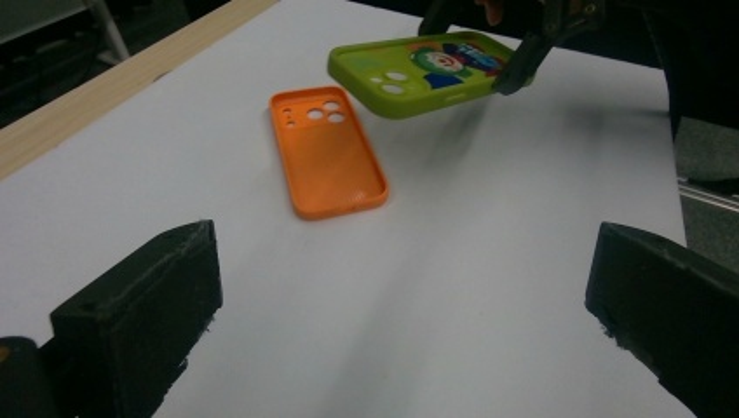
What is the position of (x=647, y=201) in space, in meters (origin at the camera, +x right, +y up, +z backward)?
(0.233, 0.007, -0.315)

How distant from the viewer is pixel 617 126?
1.242ft

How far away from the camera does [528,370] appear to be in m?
0.221

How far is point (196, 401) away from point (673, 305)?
0.709 feet

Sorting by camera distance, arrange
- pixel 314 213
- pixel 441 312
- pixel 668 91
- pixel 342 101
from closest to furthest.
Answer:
pixel 441 312 → pixel 314 213 → pixel 342 101 → pixel 668 91

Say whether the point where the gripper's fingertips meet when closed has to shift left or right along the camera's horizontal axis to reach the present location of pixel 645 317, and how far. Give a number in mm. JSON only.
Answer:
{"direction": "right", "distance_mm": 44}

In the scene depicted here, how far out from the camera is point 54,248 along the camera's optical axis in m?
0.255

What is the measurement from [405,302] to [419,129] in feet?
0.582

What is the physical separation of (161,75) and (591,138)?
0.465m

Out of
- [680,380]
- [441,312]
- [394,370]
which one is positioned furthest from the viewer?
[441,312]

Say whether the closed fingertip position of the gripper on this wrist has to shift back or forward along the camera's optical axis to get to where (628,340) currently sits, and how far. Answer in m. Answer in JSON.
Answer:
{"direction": "back", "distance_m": 0.037}

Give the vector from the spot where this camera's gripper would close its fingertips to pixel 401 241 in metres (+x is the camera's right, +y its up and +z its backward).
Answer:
(0.014, -0.016, -0.161)

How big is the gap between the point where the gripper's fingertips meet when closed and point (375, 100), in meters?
0.131

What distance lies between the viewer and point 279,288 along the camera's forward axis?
0.245m

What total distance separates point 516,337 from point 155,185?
0.932 feet

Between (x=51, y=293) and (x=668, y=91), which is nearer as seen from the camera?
(x=51, y=293)

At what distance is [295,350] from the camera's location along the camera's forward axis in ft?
0.723

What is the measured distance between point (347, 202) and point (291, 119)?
0.121 m

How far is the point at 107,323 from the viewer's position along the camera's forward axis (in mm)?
53

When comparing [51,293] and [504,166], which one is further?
[504,166]

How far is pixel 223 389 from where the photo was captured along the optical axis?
0.673 ft

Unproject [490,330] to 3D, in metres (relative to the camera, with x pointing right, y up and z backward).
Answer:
(0.075, -0.075, -0.235)

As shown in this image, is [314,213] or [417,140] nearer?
[314,213]

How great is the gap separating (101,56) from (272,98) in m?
1.776

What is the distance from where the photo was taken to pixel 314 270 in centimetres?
25.5

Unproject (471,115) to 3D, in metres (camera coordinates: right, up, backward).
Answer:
(0.101, 0.093, -0.375)

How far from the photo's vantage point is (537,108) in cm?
39.0
